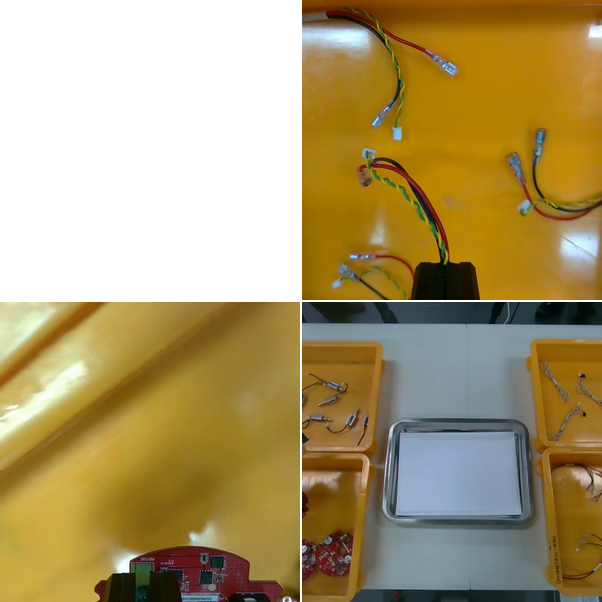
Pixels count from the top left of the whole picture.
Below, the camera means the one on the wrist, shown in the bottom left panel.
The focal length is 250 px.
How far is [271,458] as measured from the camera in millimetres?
143

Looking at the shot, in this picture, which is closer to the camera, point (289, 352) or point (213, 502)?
point (289, 352)

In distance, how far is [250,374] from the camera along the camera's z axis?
126 mm

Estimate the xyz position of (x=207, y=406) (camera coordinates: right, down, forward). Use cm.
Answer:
(3.0, -2.3, 12.9)

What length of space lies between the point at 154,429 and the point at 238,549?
10.1 cm

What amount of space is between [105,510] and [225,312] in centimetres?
11.8

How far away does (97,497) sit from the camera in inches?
5.44

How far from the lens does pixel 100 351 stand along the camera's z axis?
5.8 cm

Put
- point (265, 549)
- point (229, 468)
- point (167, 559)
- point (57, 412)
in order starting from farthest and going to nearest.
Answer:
point (265, 549), point (229, 468), point (167, 559), point (57, 412)

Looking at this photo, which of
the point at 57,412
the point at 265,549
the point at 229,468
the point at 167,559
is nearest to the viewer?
the point at 57,412

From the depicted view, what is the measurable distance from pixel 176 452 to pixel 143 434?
0.021 meters

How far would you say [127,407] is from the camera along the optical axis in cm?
12.4

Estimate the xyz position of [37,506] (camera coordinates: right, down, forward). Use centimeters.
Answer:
(-6.4, 3.1, 13.6)

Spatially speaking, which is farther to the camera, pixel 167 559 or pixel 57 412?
pixel 167 559

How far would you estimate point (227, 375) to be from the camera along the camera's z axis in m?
0.125

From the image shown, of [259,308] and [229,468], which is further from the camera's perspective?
[229,468]

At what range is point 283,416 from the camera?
0.445 feet

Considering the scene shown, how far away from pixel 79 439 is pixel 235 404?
0.083 meters

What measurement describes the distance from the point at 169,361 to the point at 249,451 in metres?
0.067

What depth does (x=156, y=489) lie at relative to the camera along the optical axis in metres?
0.141

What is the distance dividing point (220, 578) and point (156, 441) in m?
0.074

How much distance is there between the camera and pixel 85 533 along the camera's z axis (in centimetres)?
14.5

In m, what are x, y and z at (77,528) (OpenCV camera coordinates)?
(-0.043, 0.046, 0.143)
